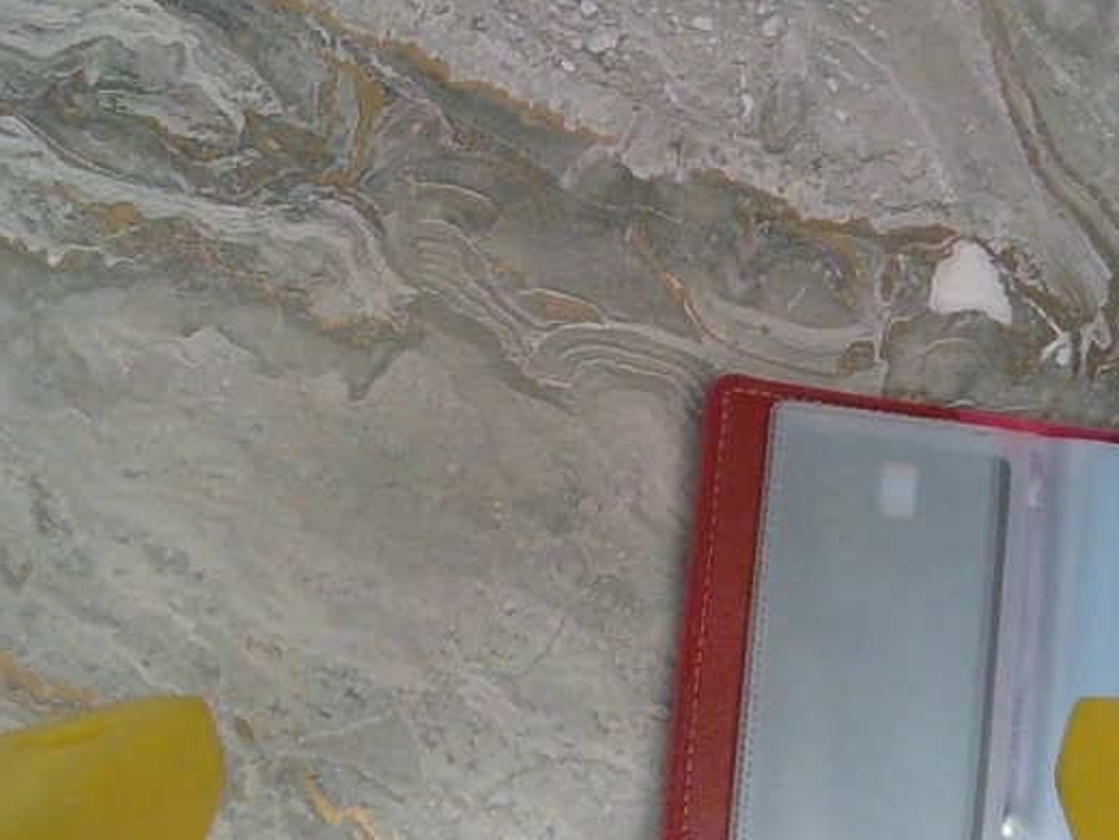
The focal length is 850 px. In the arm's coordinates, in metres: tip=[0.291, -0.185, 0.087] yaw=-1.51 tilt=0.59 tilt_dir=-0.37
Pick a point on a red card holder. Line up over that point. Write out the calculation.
Red card holder: pixel (737, 436)
Going straight down, the gripper lands at: (535, 641)
Gap right in the picture ≈ 0.039 m
Gap up in the picture ≈ 0.040 m
Picture right, in the arm's axes = (cos(yaw), sin(yaw)) = (cos(-1.51), sin(-1.51)) = (0.061, -0.998)
Picture up, in the arm's axes = (-sin(yaw), cos(yaw)) = (0.998, 0.061)
Move = gap right × picture right + gap up × picture up = 0.039 × (0.061, -0.998) + 0.040 × (0.998, 0.061) = (0.042, -0.036) m
Target = tip + move = (0.291, -0.185) + (0.042, -0.036) = (0.333, -0.221) m
Distance to move = √(0.042² + (-0.036)²) = 0.055 m
Lined up to begin with (within 0.02 m)? 0.055 ≥ 0.02, so no
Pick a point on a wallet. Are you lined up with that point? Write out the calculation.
Wallet: pixel (919, 578)
Going straight down, the gripper lands at: (535, 641)
Gap right in the picture ≈ 0.082 m
Gap up in the picture ≈ 0.011 m
Picture right, in the arm's axes = (cos(yaw), sin(yaw)) = (cos(-1.51), sin(-1.51)) = (0.061, -0.998)
Picture up, in the arm's axes = (-sin(yaw), cos(yaw)) = (0.998, 0.061)
Move = gap right × picture right + gap up × picture up = 0.082 × (0.061, -0.998) + 0.011 × (0.998, 0.061) = (0.016, -0.081) m
Target = tip + move = (0.291, -0.185) + (0.016, -0.081) = (0.307, -0.266) m
Distance to move = √(0.016² + (-0.081)²) = 0.083 m
Lined up (within 0.02 m)? 0.083 ≥ 0.02, so no
